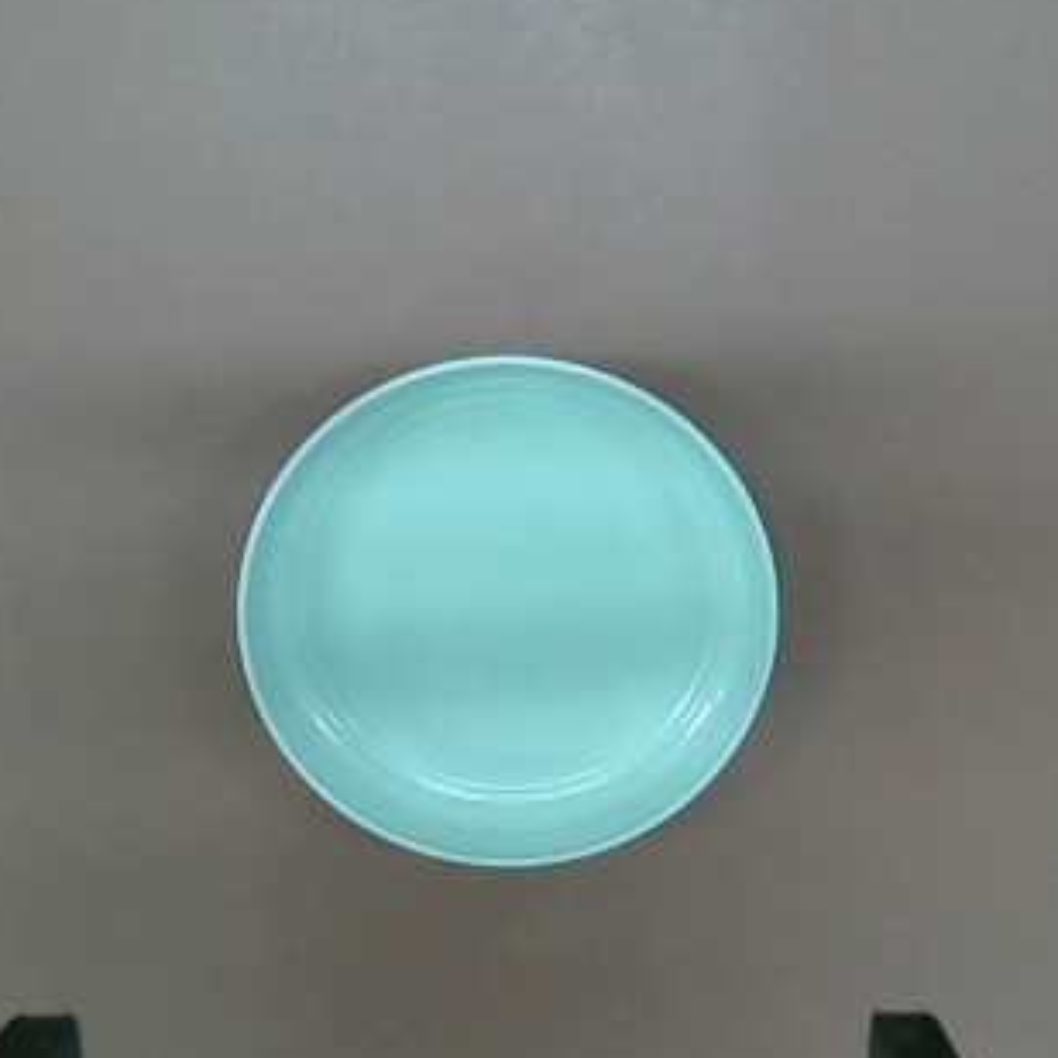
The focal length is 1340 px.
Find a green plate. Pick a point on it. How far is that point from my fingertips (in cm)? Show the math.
Where the fingertips would meet: at (480, 1043), depth ≈ 16.4 cm
Green plate: at (510, 568), depth ≈ 50.2 cm
Ahead = object depth − fingertip depth = 50.2 − 16.4 = 33.8 cm
Right of the fingertips ≈ -1.0 cm
Down from the fingertips ≈ -5.2 cm
Distance = √(ahead² + right² + down²) = √(33.8² + (-1.0)² + (-5.2)²) = 34.2 cm
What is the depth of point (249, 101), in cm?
45.9
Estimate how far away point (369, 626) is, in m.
0.504
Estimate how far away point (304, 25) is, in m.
0.453
